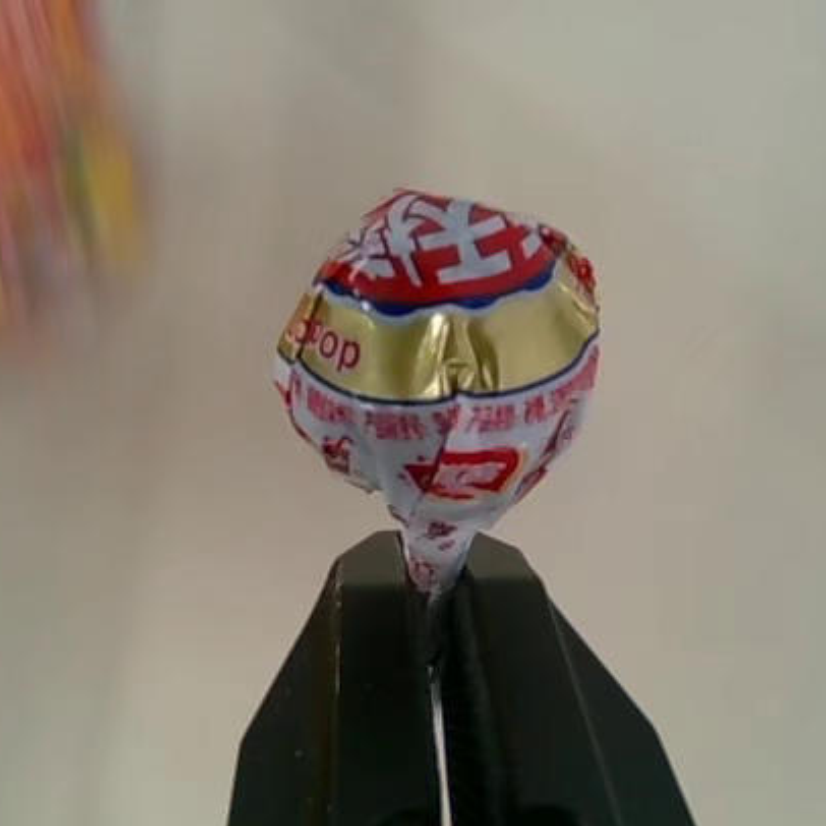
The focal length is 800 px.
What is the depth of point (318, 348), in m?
0.08
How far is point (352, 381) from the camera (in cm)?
7.3
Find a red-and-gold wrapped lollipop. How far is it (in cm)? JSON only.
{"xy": [438, 357], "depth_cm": 7.1}
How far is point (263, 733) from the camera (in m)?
0.07
